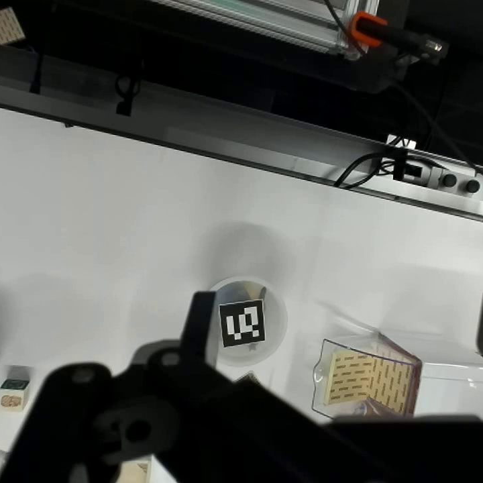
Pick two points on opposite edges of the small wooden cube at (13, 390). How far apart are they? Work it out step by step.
Physical size ≈ 3.9 cm
Edge pixels: (10, 410), (15, 379)
Size in pixels = √((15 - 10)² + (410 - 379)²) = 31 px
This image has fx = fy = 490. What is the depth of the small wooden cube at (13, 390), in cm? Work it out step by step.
Depth = focal length · physical size / size in pixels = 490 · 3.9 / 31 = 61.6 cm
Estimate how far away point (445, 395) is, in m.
0.625
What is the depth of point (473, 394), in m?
0.632
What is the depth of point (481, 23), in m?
1.299
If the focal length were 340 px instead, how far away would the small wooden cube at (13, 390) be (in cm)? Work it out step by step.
Depth = focal length · physical size / size in pixels = 340 · 3.9 / 31 = 42.8 cm
